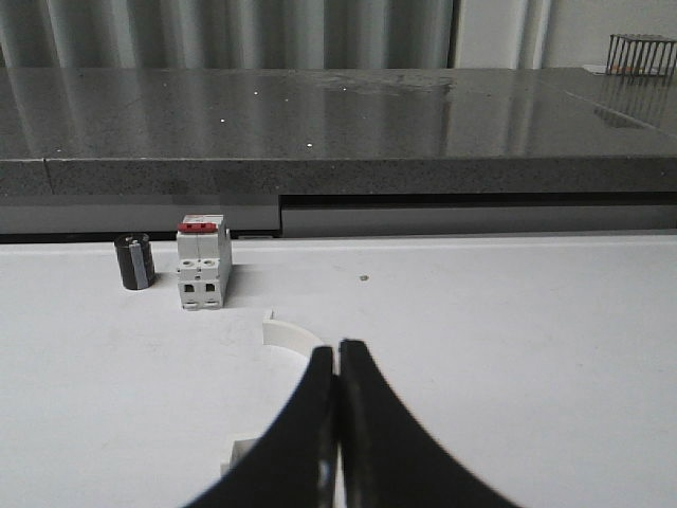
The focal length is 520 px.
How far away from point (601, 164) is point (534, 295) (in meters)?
0.168

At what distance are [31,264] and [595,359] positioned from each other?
1.712 feet

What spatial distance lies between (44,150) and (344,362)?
1.774 feet

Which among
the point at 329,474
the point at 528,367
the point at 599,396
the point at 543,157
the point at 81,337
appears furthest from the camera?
the point at 543,157

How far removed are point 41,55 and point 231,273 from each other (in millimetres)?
876

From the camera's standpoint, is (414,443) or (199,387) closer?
(414,443)

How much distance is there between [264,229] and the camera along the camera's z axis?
57.2 centimetres

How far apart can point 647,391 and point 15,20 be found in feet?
3.981

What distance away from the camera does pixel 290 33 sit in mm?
1086

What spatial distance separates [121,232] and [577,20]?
0.995m

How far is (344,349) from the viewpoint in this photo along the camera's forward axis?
10.9 cm

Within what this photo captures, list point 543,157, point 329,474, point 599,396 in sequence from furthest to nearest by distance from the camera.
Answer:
point 543,157 → point 599,396 → point 329,474

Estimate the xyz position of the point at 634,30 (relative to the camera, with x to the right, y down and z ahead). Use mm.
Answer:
(628, -444, 1102)

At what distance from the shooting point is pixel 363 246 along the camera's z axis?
22.12 inches

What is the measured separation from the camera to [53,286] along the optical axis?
489 millimetres

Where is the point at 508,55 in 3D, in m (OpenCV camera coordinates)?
(0.363, -0.390, 1.100)

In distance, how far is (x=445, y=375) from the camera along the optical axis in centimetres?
38.4

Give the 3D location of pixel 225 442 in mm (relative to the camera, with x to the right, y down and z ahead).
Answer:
(-64, 118, 307)

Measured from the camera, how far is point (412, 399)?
1.185 feet

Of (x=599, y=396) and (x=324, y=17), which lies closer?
(x=599, y=396)

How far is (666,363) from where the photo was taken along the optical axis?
39.8 cm

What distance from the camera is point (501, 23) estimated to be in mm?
1071

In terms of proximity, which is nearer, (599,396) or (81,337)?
(599,396)
